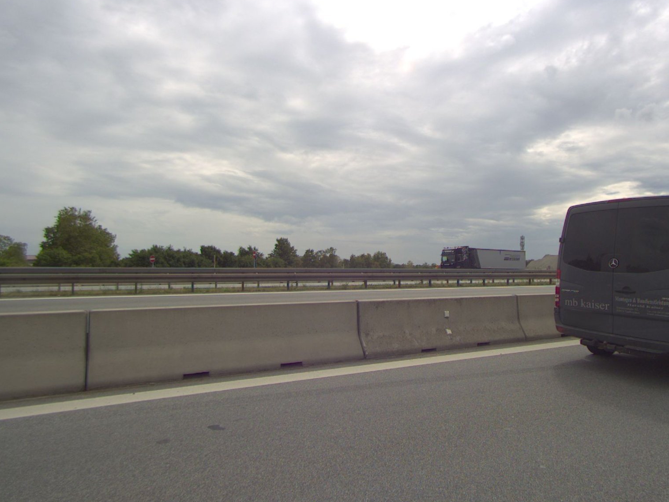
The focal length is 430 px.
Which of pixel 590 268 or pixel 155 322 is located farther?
pixel 155 322

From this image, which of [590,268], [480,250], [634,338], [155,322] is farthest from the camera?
[480,250]

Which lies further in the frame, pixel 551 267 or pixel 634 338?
pixel 551 267

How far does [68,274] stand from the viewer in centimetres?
1533

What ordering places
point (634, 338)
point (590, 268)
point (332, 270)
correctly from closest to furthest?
point (634, 338)
point (590, 268)
point (332, 270)

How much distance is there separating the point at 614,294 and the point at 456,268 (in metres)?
19.5

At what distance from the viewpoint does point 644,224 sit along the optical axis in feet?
14.8

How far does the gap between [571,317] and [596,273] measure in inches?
22.8

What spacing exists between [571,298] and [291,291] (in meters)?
12.8

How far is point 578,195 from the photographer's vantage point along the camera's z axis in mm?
4995

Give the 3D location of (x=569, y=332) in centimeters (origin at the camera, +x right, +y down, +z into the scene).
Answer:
(278, 92, 499)

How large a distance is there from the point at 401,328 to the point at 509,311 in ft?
5.91

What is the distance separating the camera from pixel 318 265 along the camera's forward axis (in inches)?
897

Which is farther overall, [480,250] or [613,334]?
[480,250]

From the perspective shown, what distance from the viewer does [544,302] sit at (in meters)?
5.30

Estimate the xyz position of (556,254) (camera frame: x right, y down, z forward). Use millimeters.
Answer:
(2688, 44, 5138)

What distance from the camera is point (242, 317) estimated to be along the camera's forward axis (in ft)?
19.1

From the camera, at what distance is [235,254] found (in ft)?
211

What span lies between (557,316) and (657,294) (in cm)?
105

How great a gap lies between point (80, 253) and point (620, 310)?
6342 cm

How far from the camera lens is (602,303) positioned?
4674 millimetres

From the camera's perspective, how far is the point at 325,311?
6358 millimetres

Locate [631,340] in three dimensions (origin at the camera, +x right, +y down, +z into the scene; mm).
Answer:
(3119, 900, 4409)
